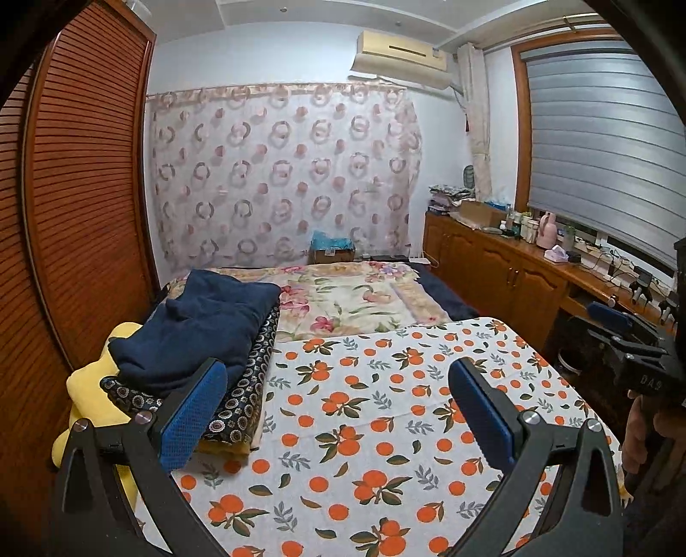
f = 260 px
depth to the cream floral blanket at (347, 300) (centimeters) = 111
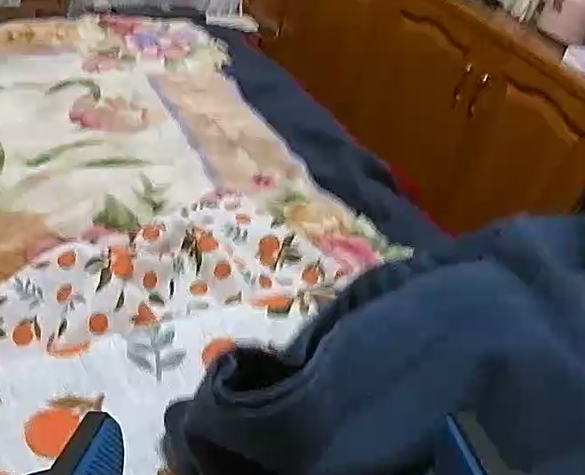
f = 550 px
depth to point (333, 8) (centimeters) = 156
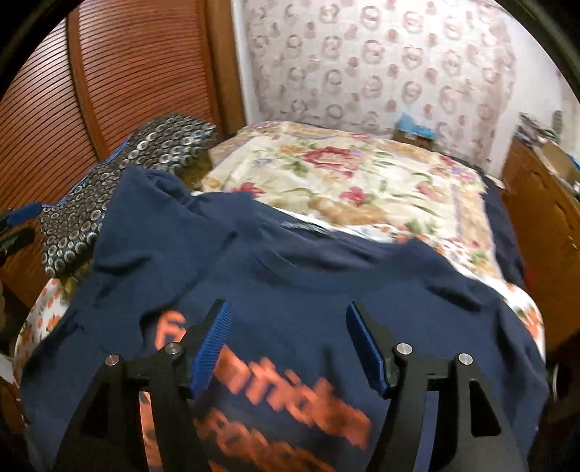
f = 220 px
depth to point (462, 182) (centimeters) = 78
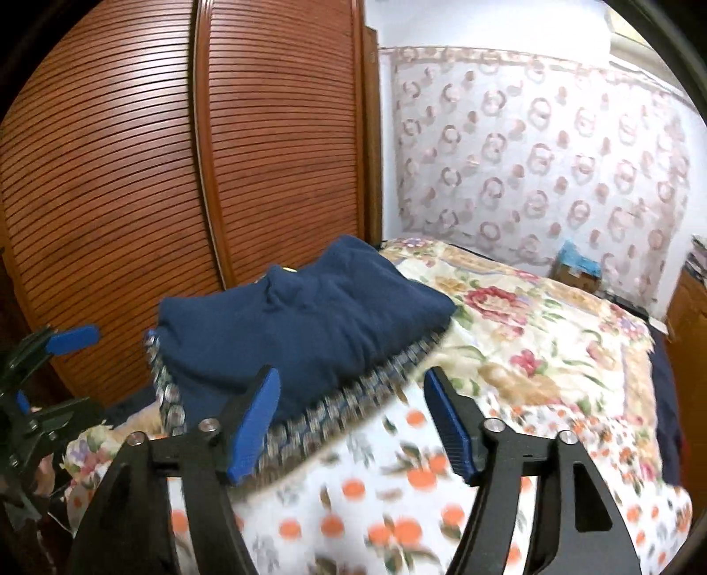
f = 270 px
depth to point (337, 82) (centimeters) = 85
